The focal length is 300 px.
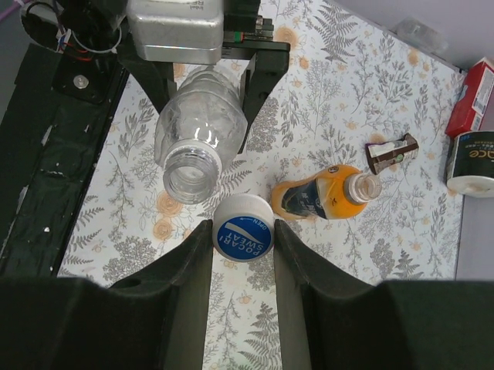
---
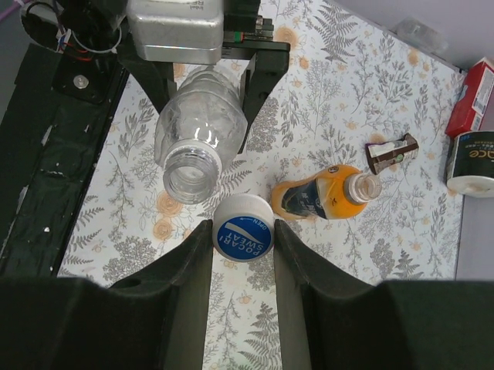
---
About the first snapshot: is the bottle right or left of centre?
right
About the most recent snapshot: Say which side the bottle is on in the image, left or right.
right
